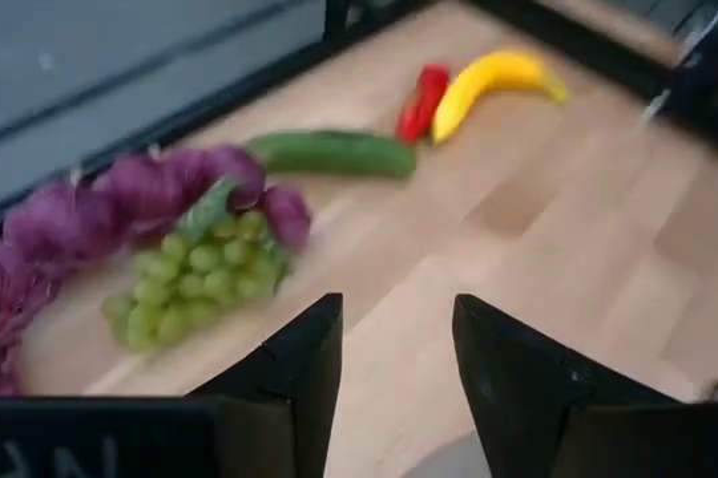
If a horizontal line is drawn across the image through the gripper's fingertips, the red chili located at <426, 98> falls above it.
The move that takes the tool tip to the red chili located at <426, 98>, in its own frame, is 0.07 m right, 0.04 m up and 0.40 m forward.
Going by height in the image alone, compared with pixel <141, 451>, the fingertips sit higher.
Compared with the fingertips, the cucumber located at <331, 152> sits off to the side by 0.03 m left.
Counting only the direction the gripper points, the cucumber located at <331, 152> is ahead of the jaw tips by 0.33 m.
